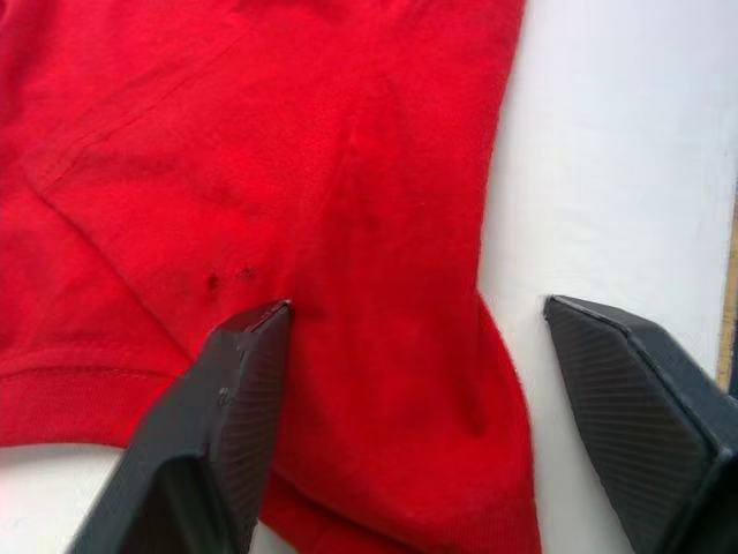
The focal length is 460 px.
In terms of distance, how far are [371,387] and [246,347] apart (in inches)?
1.21

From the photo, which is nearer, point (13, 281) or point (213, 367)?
point (213, 367)

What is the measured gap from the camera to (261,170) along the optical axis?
0.382ft

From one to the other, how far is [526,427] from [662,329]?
0.03 m

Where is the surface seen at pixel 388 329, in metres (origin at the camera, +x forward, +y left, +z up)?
(0.097, -0.004, -0.011)

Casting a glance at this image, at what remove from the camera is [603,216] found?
115 mm

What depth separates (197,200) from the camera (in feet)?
0.38

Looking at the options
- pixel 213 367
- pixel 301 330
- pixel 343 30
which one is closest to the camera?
pixel 213 367

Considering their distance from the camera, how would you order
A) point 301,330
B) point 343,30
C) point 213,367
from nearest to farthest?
point 213,367, point 301,330, point 343,30

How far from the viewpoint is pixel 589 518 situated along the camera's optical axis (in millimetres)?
86

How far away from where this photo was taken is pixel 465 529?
2.95 inches

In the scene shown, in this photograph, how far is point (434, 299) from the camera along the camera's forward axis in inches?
3.81

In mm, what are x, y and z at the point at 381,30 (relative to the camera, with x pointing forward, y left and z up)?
(130, -3, 71)

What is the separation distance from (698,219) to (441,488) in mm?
91

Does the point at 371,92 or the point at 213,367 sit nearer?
the point at 213,367

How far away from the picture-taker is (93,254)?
11.4cm

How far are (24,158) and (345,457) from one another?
0.13 metres

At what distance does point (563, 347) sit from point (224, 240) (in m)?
0.08

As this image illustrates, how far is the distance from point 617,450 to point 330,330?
0.06 metres

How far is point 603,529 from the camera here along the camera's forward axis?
0.09 metres

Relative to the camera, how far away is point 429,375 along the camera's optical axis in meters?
0.09

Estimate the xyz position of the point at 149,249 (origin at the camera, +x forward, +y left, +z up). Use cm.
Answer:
(11.0, 5.4, 0.6)
